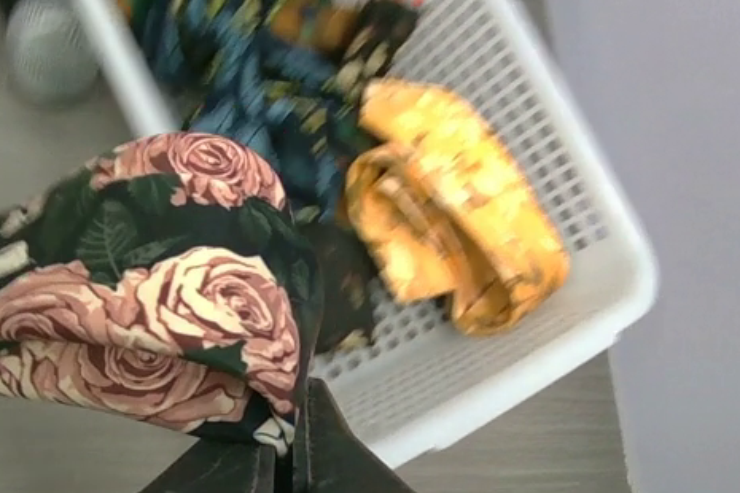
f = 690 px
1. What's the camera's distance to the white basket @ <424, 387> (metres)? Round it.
Estimated at 0.37 m.
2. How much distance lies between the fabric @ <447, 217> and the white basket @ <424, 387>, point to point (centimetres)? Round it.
Straight line: 11 cm.
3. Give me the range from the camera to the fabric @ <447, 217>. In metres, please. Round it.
Maybe 0.42 m.
